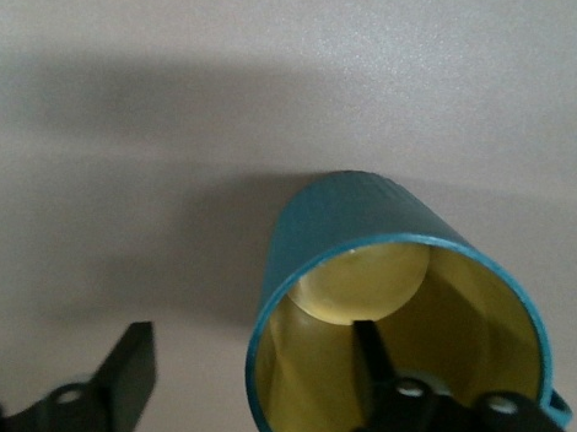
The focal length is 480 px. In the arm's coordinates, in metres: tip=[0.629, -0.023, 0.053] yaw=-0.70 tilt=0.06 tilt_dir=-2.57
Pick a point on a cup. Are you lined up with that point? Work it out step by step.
Cup: at (398, 300)
Going straight down, the gripper lands at: (254, 338)
Offset right in the picture: about 0.061 m
Offset up in the picture: about -0.012 m (measured parallel to the ground, though from here the point appears above the landing spot)
Picture right, in the arm's axes = (cos(yaw), sin(yaw)) = (cos(-0.70), sin(-0.70)) = (0.765, -0.644)
Picture up, in the arm's axes = (-sin(yaw), cos(yaw)) = (0.644, 0.765)
Move = offset right * picture right + offset up * picture up = 0.061 * (0.765, -0.644) + (-0.012) * (0.644, 0.765) = (0.039, -0.048) m
New position = tip + move = (0.629, -0.023) + (0.039, -0.048) = (0.668, -0.071) m
Length of the move = sqrt(0.039^2 + (-0.048)^2) = 0.062 m
Lined up (within 0.02 m)? 0.062 >= 0.02, so no
